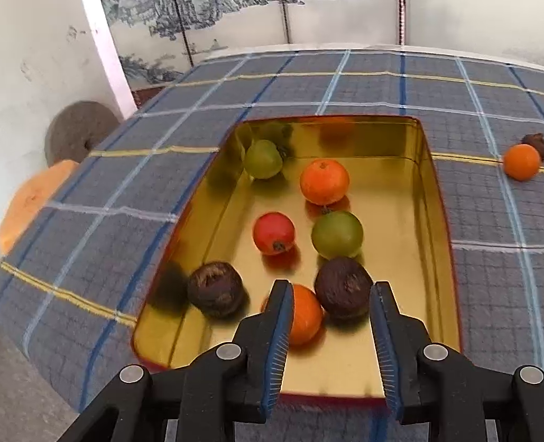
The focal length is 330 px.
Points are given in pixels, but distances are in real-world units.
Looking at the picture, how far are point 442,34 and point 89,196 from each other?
94.7 centimetres

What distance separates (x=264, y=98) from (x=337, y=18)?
0.71 meters

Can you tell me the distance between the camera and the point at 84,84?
1419 mm

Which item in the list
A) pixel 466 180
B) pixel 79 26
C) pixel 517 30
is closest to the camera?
pixel 466 180

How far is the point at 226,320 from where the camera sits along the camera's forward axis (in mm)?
220

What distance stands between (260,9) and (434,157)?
1108 mm

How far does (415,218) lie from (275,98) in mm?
288

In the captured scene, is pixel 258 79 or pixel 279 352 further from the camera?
pixel 258 79

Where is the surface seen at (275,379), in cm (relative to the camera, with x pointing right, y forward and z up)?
(0.0, 7.6, -4.1)

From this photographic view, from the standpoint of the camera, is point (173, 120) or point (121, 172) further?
point (173, 120)

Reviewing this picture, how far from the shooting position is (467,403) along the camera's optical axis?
0.05m

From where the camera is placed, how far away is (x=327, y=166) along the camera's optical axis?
260 millimetres

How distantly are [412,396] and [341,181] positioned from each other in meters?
0.21

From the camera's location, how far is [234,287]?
216 millimetres

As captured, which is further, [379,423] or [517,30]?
[517,30]

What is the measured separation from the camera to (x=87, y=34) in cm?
133.1

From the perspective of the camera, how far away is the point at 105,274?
0.900 ft

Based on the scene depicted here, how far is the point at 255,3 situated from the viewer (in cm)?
106.2

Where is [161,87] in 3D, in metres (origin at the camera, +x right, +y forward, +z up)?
(-0.603, 1.539, 0.679)

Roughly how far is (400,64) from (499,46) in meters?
0.53

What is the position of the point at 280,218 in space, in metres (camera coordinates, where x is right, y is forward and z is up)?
(0.007, 0.237, 0.002)

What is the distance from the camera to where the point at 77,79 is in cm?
137.0

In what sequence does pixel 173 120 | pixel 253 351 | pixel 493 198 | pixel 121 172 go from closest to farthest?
pixel 253 351, pixel 493 198, pixel 121 172, pixel 173 120
